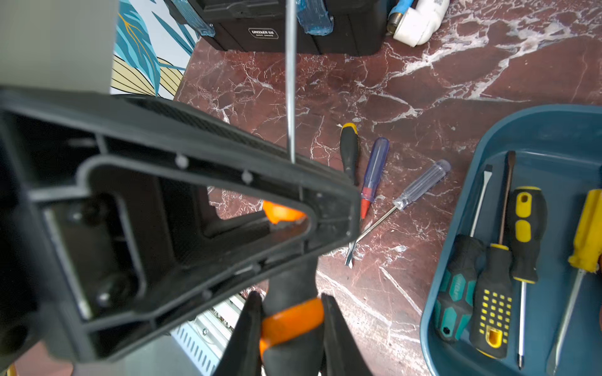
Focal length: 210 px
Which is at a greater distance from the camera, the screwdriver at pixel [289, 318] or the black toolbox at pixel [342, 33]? black toolbox
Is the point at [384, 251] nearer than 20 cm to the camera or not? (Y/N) N.
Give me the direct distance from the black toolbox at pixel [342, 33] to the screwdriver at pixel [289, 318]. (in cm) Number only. 33.5
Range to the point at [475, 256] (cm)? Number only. 21.1
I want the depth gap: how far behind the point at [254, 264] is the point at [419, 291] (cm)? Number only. 17.5
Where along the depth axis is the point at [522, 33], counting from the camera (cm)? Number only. 24.9
